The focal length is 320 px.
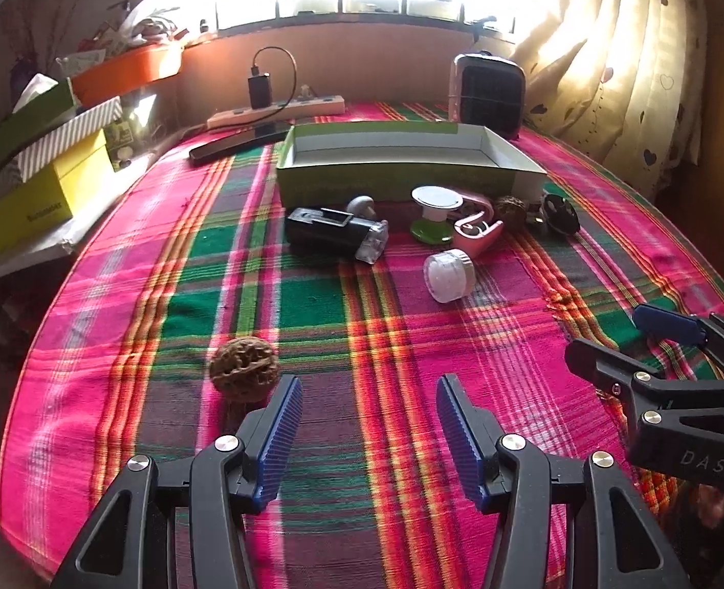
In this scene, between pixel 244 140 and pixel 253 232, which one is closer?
pixel 253 232

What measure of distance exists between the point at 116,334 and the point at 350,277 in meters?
0.159

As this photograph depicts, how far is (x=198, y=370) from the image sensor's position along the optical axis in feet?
0.471

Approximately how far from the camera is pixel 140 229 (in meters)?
0.246

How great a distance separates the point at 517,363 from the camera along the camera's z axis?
0.145 m

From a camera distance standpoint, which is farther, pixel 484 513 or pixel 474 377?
pixel 474 377

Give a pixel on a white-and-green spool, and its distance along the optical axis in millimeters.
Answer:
(435, 214), 204 millimeters

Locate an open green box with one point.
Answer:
(394, 168)

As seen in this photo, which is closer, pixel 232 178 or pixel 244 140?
pixel 232 178

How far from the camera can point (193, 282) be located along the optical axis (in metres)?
0.191

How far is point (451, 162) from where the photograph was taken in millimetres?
327

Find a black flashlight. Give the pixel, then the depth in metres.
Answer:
(335, 232), 0.194 metres

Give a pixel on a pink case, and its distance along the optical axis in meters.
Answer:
(479, 232), 0.209 meters

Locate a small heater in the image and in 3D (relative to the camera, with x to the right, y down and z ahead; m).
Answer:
(489,94), at (0.184, -0.293, 0.366)

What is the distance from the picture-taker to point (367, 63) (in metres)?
0.562

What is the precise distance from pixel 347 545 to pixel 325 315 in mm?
116

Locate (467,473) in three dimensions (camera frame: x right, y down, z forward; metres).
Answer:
(0.029, 0.049, 0.073)

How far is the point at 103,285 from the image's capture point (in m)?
0.192

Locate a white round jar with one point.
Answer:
(448, 276)

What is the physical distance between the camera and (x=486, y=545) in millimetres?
85

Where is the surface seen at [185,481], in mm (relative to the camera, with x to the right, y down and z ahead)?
(-46, 48, 62)

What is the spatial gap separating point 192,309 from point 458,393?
15.8cm

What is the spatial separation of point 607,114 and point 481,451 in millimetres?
940
